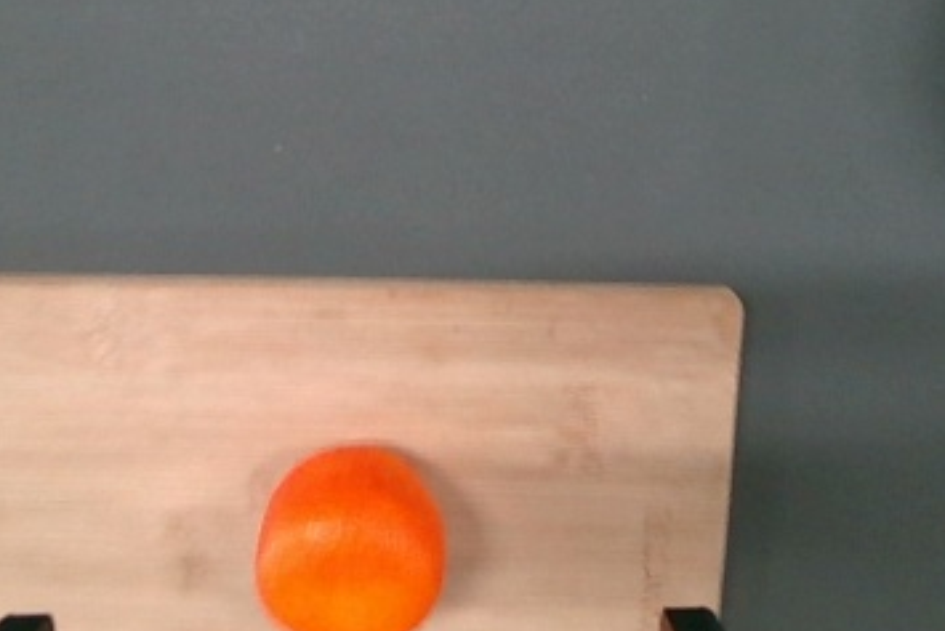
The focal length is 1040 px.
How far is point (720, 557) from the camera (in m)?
0.40
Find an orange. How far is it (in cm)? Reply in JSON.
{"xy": [352, 528], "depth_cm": 34.8}
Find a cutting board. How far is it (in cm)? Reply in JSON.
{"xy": [105, 429], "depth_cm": 40.3}
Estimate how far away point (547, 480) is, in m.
0.40
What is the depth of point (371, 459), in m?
0.38
